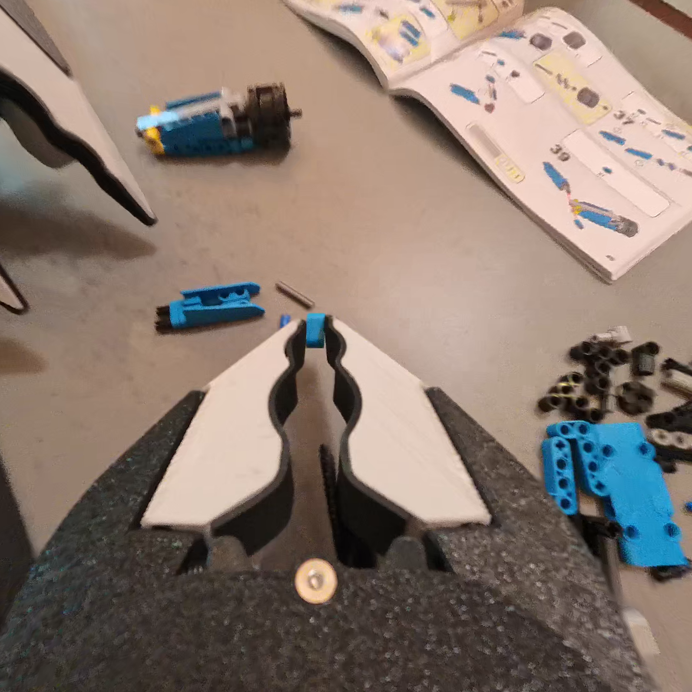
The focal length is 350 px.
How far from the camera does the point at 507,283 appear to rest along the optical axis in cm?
19.8

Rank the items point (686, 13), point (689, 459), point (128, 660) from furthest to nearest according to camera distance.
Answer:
1. point (686, 13)
2. point (689, 459)
3. point (128, 660)

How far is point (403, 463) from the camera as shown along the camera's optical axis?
0.244 feet

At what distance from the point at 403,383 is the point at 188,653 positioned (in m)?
0.072

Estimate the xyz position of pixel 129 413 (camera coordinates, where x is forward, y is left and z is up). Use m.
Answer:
(0.160, 0.104, -0.033)

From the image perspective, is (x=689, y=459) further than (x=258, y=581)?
Yes

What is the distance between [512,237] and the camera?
20.9 centimetres

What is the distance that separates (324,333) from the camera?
147 millimetres

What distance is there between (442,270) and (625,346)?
0.098 meters

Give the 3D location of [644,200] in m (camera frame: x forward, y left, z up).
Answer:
(0.219, -0.171, 0.083)

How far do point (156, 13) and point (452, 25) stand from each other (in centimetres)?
22.2

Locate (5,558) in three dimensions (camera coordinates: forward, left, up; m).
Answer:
(0.125, 0.134, -0.084)

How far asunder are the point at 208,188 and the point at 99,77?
133mm

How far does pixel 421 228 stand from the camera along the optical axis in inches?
8.20

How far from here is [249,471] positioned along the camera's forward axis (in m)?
0.070

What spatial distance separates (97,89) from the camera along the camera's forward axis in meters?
0.236

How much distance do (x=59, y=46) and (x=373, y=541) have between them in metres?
0.382

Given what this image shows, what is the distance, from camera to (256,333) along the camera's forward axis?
17.9 centimetres

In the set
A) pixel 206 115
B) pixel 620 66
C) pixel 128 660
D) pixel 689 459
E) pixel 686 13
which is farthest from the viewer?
pixel 686 13

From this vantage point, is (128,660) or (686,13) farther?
(686,13)

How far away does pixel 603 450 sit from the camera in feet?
0.542

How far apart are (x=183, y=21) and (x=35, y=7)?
12.0cm
